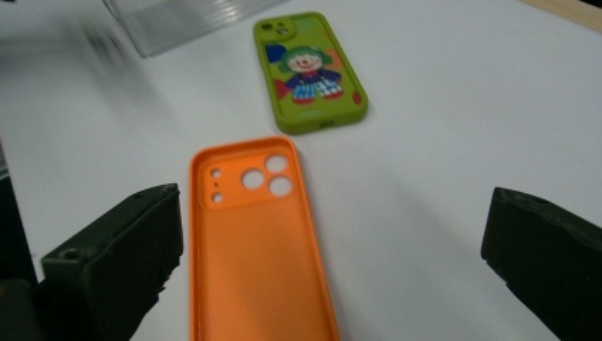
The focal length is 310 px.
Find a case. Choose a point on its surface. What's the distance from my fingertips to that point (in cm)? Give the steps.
Where the fingertips would meet: pixel (325, 188), depth: about 11.2 cm
Case: pixel (256, 240), depth: about 19.2 cm
Forward = object depth - fingertip depth = 19.2 - 11.2 = 8.0 cm
Right of the fingertips: about -3.7 cm
Down from the fingertips: about 3.7 cm
Distance = sqrt(forward^2 + right^2 + down^2) = sqrt(8.0^2 + (-3.7)^2 + 3.7^2) = 9.6 cm
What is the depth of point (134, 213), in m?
0.068
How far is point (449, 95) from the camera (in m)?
0.259
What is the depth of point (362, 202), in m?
0.206
